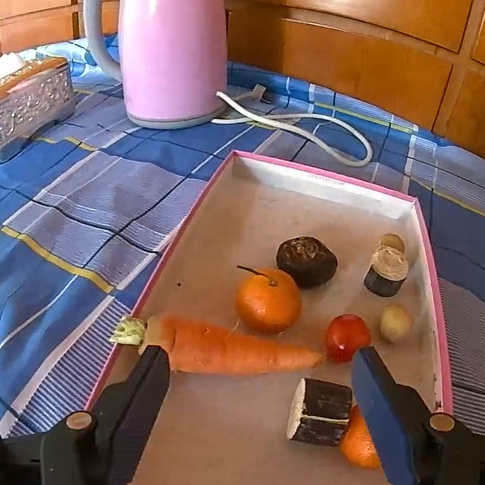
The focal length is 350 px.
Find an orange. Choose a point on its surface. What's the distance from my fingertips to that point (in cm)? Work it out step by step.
Where the fingertips would meet: at (258, 349), depth: about 13.1 cm
Orange: at (269, 305), depth: about 20.5 cm
Ahead = object depth - fingertip depth = 20.5 - 13.1 = 7.4 cm
Right of the fingertips: about 0.7 cm
Down from the fingertips: about -0.7 cm
Straight-line distance = sqrt(ahead^2 + right^2 + down^2) = sqrt(7.4^2 + 0.7^2 + (-0.7)^2) = 7.5 cm
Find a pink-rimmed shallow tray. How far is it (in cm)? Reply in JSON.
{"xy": [222, 472], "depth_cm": 15.7}
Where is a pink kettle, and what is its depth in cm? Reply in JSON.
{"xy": [171, 69], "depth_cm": 37.0}
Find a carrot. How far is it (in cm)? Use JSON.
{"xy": [197, 346], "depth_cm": 17.1}
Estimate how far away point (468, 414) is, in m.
0.193
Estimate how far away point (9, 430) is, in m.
0.146
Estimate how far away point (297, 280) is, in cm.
24.5
